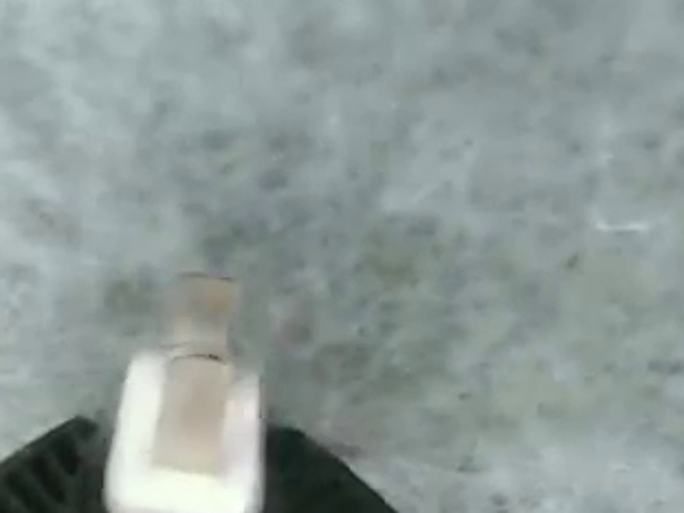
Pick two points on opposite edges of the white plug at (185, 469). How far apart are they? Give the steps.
True size ~ 1.6 cm
Edge pixels: (108, 467), (260, 472)
Size in pixels = sqrt((260 - 108)**2 + (472 - 467)**2) = 152 px
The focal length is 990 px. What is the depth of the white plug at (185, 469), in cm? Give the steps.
Distance from the camera = focal length * true size / size in pixels = 990 * 1.6 / 152 = 10.4 cm
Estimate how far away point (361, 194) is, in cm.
10.0
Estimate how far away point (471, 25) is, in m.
0.092
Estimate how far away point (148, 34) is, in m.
0.092
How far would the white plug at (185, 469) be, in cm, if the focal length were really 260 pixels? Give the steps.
Distance from the camera = focal length * true size / size in pixels = 260 * 1.6 / 152 = 2.7 cm
